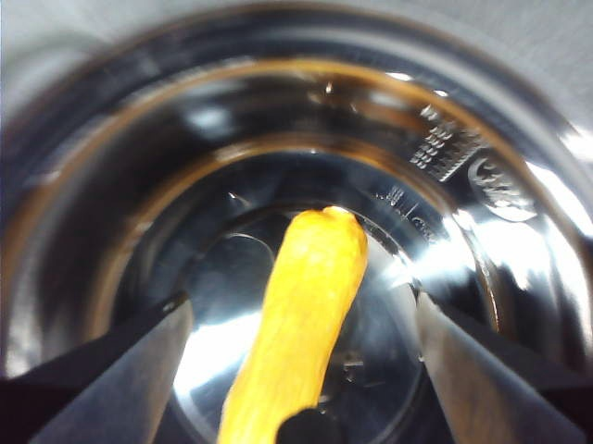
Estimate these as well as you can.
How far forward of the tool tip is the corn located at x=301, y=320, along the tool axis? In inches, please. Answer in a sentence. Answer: The along-axis distance from the fingertips to the corn located at x=301, y=320 works out to 0.8 inches.
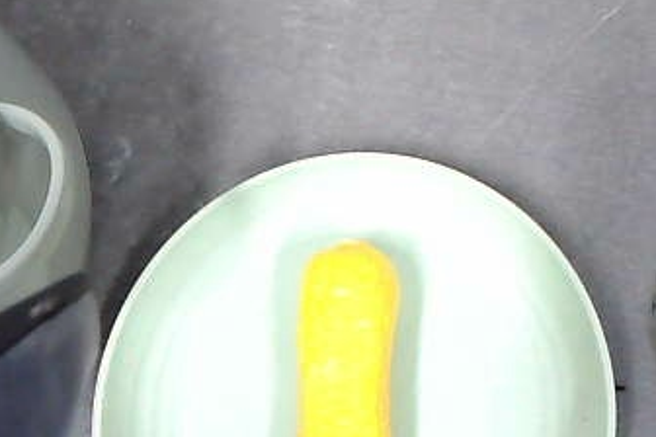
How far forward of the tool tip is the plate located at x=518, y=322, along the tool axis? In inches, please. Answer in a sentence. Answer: The along-axis distance from the fingertips to the plate located at x=518, y=322 works out to 7.7 inches.
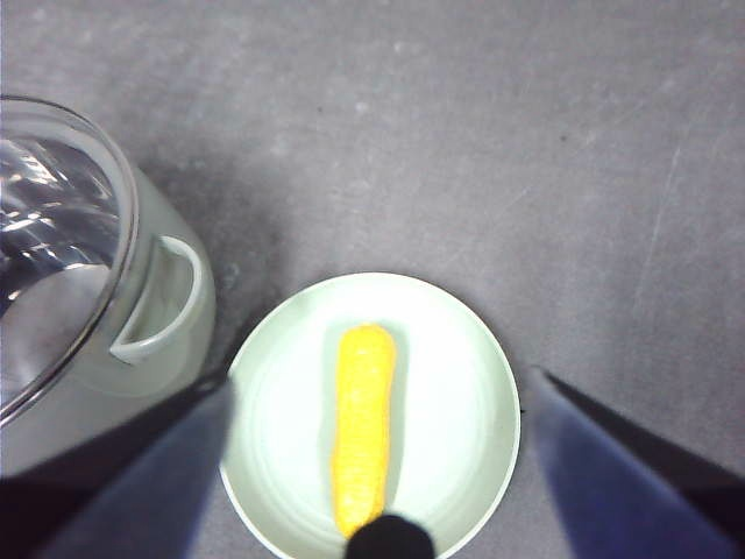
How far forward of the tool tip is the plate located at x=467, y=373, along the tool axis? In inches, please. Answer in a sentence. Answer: The along-axis distance from the fingertips to the plate located at x=467, y=373 works out to 8.1 inches.
